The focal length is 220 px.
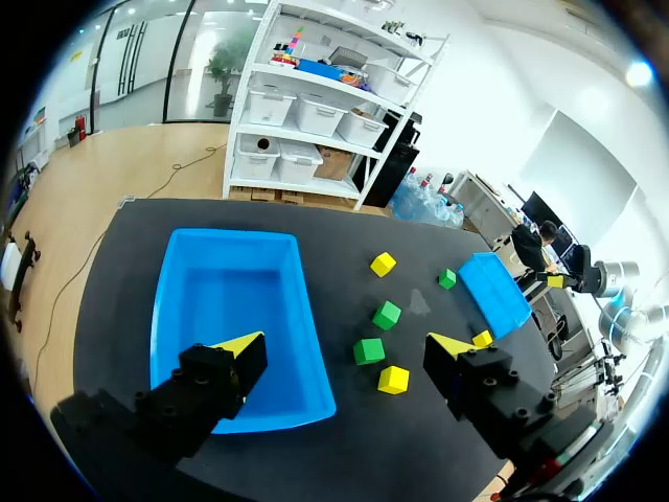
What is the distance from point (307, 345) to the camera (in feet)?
0.70

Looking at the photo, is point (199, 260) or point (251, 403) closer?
point (251, 403)

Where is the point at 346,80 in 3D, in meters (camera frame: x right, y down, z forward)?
(0.011, -1.183, 1.137)

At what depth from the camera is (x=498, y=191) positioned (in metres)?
2.13

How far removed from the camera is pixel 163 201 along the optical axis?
12.20 inches

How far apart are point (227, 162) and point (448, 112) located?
2.10m

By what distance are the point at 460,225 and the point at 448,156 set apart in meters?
0.90

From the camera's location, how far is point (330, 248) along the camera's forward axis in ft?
1.34

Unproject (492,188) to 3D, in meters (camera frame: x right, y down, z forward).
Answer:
(1.771, -0.801, 2.117)

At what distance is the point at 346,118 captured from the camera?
54.11 inches

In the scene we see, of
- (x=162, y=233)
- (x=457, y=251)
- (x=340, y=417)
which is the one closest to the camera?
(x=340, y=417)

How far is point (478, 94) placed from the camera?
1.58 metres

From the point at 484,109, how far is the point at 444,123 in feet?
2.14

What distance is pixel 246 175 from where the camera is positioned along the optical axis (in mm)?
1382

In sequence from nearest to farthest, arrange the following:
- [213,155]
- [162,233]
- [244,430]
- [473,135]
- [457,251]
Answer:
[244,430], [162,233], [457,251], [213,155], [473,135]

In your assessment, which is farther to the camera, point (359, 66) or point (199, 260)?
point (359, 66)

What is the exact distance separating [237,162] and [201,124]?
1588mm

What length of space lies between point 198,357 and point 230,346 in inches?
0.74

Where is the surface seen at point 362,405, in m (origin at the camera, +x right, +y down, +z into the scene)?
(0.023, 0.196, 0.240)

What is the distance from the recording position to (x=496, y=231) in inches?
97.05

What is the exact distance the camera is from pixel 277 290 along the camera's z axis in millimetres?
305

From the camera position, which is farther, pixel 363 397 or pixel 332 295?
pixel 332 295

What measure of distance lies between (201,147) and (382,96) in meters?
1.77
